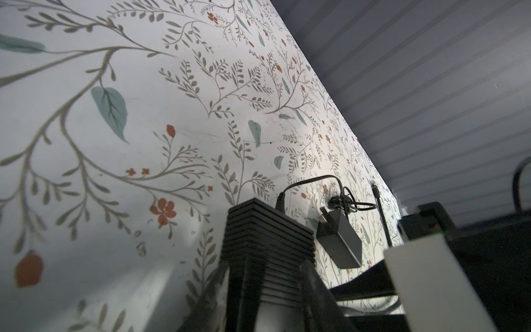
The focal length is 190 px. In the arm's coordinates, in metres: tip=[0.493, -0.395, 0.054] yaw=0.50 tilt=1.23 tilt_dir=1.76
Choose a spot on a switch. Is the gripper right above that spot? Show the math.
Switch: at (267, 230)
Where the gripper would land: (258, 275)
Gap right in the image ~ 0.006 m
Gap up in the image ~ 0.023 m
Image right, in the arm's axes = (cos(yaw), sin(yaw)) = (cos(0.50), sin(0.50)) = (0.878, 0.479)
Image up, in the arm's axes = (-sin(yaw), cos(yaw)) = (-0.479, 0.878)
Move = gap right * image right + gap up * image up = 0.006 * (0.878, 0.479) + 0.023 * (-0.479, 0.878) = (-0.006, 0.023) m
New position = tip + move = (0.493, -0.395) + (-0.006, 0.023) = (0.487, -0.372) m
Length of the move = sqrt((-0.006)**2 + 0.023**2) = 0.024 m
Lined up (within 0.02 m)? 0.024 >= 0.02, so no
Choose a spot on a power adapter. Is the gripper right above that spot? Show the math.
Power adapter: at (340, 247)
Where the gripper would land: (258, 275)
Gap right in the image ~ 0.121 m
Gap up in the image ~ 0.036 m
Image right, in the arm's axes = (cos(yaw), sin(yaw)) = (cos(0.50), sin(0.50)) = (0.878, 0.479)
Image up, in the arm's axes = (-sin(yaw), cos(yaw)) = (-0.479, 0.878)
Move = gap right * image right + gap up * image up = 0.121 * (0.878, 0.479) + 0.036 * (-0.479, 0.878) = (0.089, 0.090) m
New position = tip + move = (0.493, -0.395) + (0.089, 0.090) = (0.582, -0.305) m
Length of the move = sqrt(0.089**2 + 0.090**2) = 0.127 m
Lined up (within 0.02 m)? 0.127 >= 0.02, so no
